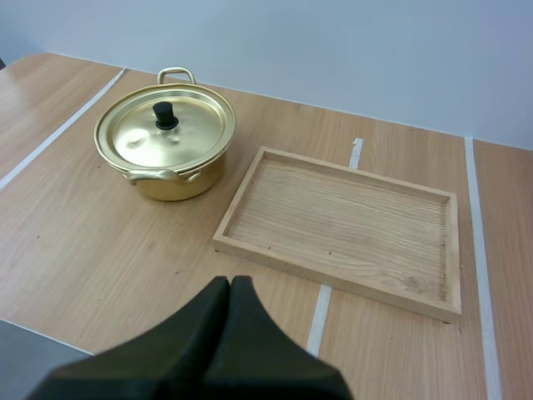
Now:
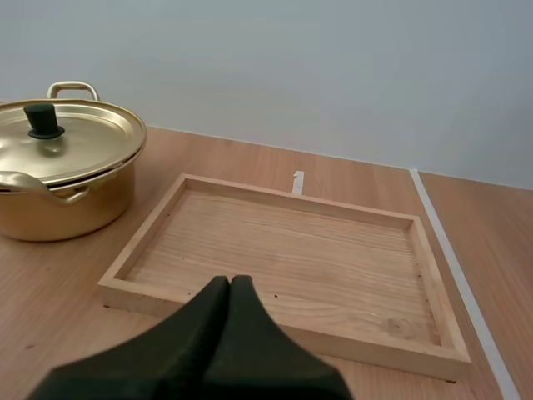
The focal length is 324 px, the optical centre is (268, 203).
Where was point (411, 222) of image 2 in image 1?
[448, 198]
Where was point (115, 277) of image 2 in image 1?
[222, 234]
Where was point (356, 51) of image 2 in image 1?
[424, 28]
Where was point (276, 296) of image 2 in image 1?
[330, 253]
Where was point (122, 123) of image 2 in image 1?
[216, 108]
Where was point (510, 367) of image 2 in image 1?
[496, 318]
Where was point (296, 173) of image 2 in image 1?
[355, 141]
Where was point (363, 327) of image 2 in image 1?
[390, 280]
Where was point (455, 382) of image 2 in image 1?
[449, 323]
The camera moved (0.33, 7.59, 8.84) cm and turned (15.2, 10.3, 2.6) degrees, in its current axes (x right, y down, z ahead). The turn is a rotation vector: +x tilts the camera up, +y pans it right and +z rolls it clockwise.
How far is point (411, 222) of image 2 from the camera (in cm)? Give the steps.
In image 1: (448, 198)
Lens distortion: small
Corrected for the turn = (448, 198) rotated by (-15.2, -10.3, -2.6) degrees = (383, 276)
Shift in y = 276 − 222 = 54 px
Pixels from centre = 276 − 203 = 73 px
Depth = (focal length × move down − pixels from centre × move ahead) / shift = (324 × 7.59 − 73 × 8.84) / 54 = (2459.16 − 645.32) / 54 = 1813.84 / 54 = 33.6 cm
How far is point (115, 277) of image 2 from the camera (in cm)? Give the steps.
In image 1: (222, 234)
Lens distortion: small
Corrected for the turn = (222, 234) rotated by (-15.2, -10.3, -2.6) degrees = (158, 333)
Shift in y = 333 − 277 = 56 px
Pixels from centre = 333 − 203 = 130 px
Depth = (focal length × move down − pixels from centre × move ahead) / shift = (324 × 7.59 − 130 × 8.84) / 56 = (2459.16 − 1149.2) / 56 = 1309.96 / 56 = 23.4 cm
